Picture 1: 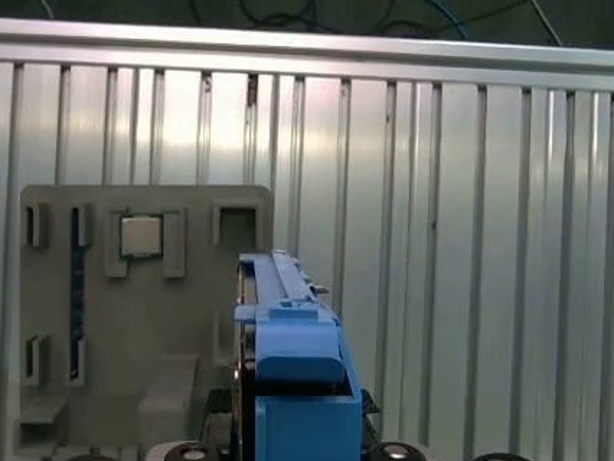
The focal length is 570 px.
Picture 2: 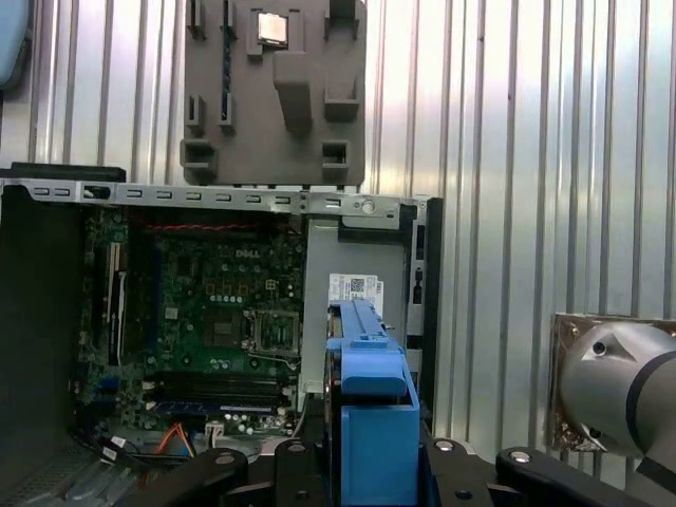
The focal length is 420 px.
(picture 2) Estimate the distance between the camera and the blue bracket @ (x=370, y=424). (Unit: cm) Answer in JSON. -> {"estimate_cm": 11.4}
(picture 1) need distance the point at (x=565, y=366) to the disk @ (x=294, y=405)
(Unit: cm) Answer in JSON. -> {"estimate_cm": 48.0}
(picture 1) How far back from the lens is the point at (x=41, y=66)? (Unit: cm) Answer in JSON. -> {"estimate_cm": 45.7}
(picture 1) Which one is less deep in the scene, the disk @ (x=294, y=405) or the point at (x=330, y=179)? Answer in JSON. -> {"estimate": "disk @ (x=294, y=405)"}
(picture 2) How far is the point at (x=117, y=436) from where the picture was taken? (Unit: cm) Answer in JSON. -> {"estimate_cm": 45.3}
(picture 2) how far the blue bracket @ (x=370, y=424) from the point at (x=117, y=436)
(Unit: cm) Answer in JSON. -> {"estimate_cm": 44.6}
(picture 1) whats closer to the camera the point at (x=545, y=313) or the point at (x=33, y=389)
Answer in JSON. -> {"estimate": "point at (x=33, y=389)"}
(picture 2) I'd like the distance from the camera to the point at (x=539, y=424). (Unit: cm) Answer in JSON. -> {"estimate_cm": 49.3}
